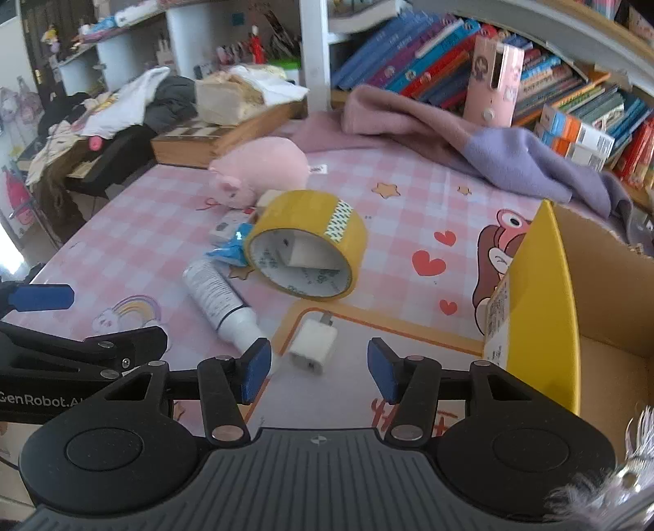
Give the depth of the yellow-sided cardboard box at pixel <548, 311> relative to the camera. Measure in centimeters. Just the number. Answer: 12.8
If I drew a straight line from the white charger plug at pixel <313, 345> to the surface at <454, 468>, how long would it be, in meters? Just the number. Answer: 0.165
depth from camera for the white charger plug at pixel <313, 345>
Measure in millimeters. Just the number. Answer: 205
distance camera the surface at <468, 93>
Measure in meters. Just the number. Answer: 0.398
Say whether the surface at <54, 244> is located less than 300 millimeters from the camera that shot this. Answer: no
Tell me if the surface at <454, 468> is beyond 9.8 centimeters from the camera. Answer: no
